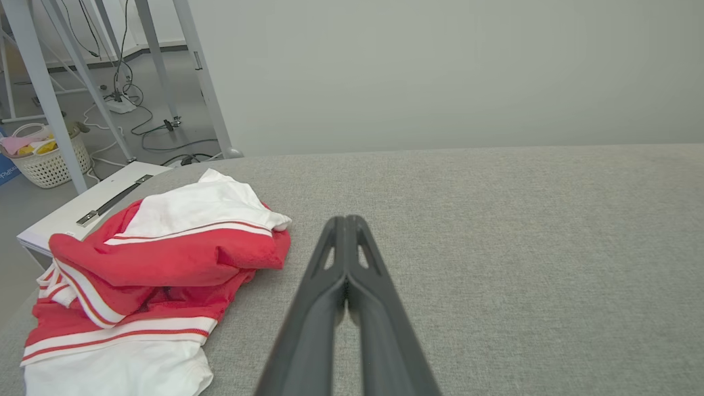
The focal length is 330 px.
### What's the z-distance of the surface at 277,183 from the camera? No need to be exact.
approximately 40 centimeters

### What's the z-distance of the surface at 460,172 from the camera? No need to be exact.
approximately 40 centimeters

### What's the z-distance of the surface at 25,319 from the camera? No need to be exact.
approximately 27 centimeters

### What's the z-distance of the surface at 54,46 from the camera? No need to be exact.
approximately 214 centimeters

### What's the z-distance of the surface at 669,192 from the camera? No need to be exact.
approximately 34 centimeters

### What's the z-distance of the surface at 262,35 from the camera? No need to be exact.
approximately 58 centimeters

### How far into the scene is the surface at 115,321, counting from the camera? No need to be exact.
approximately 23 centimeters

